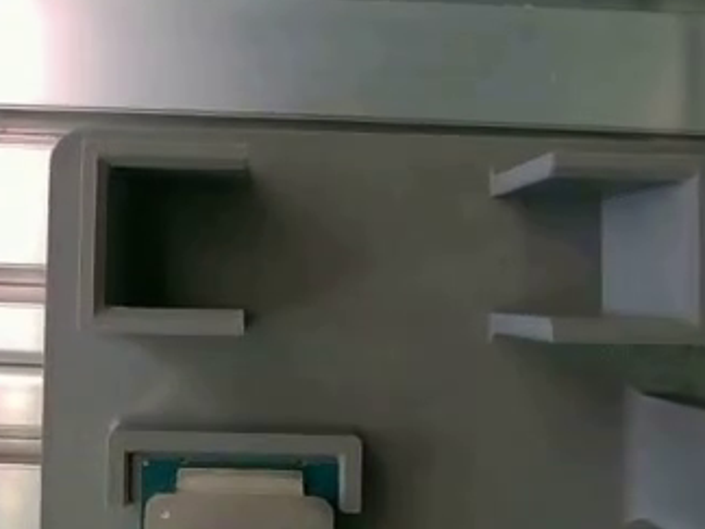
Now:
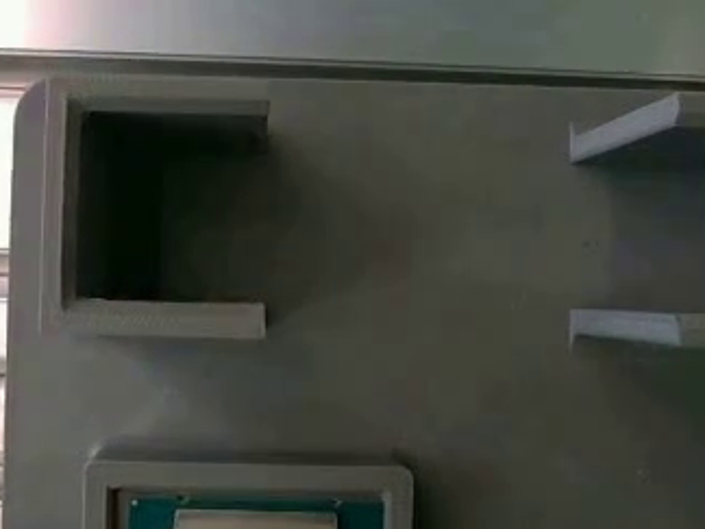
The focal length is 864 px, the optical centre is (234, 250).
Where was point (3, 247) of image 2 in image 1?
[39, 263]
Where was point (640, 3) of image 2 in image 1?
[550, 68]
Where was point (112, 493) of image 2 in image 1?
[128, 456]
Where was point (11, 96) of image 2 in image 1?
[48, 142]
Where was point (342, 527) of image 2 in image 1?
[307, 482]
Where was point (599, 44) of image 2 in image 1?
[517, 101]
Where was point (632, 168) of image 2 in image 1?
[540, 201]
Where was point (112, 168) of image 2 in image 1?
[129, 204]
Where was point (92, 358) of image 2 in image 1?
[112, 351]
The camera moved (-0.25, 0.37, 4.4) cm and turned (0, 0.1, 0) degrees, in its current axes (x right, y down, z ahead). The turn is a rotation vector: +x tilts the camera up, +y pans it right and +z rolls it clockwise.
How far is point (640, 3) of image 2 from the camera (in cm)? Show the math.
Same point in image 1: (550, 68)
Lens distortion: small
Without the rotation = (550, 68) rotated by (0, -0.1, 0) degrees = (548, 68)
Parallax in x = 548 - 640 = -92 px
Pixels from centre = 548 - 234 = 314 px
Depth = (focal length * move right - pixels from centre * move ahead) / parallax = (864 * (-0.25) - 314 * 4.4) / (-92) = (-216 - 1381.6) / (-92) = -1597.6 / (-92) = 17.4 cm
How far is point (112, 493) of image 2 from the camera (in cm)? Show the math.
Same point in image 1: (128, 456)
Lens distortion: small
Without the rotation = (128, 456) rotated by (0, -0.1, 0) degrees = (126, 456)
Parallax in y = 456 - 493 = -37 px
Pixels from centre = 456 - 250 = 206 px
Depth = (focal length * move down - pixels from centre * move ahead) / parallax = (864 * 0.37 - 206 * 4.4) / (-37) = (319.68 - 906.4) / (-37) = -586.72 / (-37) = 15.9 cm
